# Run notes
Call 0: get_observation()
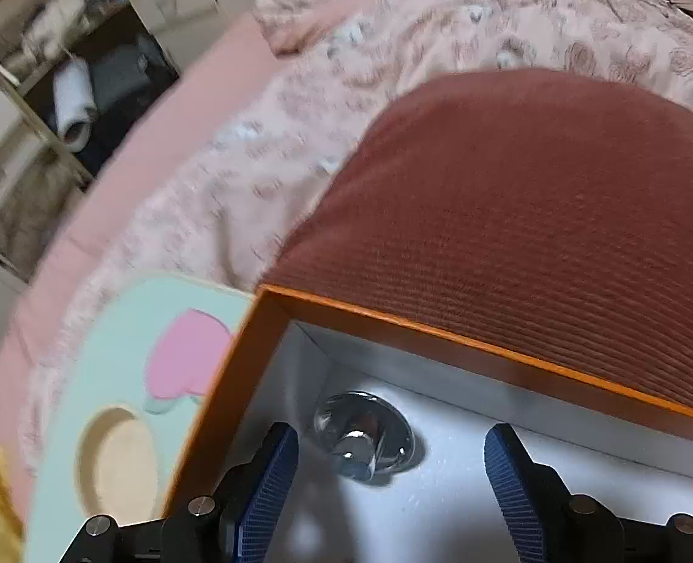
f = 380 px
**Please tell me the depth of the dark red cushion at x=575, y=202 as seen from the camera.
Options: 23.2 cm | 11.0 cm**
11.0 cm

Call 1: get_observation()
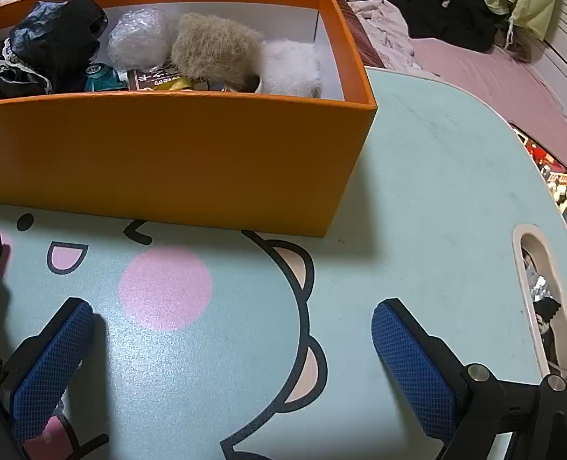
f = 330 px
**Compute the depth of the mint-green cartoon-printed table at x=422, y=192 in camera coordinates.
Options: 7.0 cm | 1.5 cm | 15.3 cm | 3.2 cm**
15.3 cm

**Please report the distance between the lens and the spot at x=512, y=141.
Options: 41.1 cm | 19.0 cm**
19.0 cm

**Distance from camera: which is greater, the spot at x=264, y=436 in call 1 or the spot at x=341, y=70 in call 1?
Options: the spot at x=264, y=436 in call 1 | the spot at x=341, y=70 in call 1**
the spot at x=341, y=70 in call 1

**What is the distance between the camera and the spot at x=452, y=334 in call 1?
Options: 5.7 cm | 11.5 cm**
11.5 cm

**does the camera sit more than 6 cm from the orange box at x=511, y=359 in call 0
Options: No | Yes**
Yes

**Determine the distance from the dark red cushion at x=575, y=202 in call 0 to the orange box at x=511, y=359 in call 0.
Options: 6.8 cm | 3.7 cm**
6.8 cm

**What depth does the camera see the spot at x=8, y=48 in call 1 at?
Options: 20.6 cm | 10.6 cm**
10.6 cm

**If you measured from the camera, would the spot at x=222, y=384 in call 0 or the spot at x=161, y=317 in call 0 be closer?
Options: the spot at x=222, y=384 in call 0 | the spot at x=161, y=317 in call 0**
the spot at x=222, y=384 in call 0

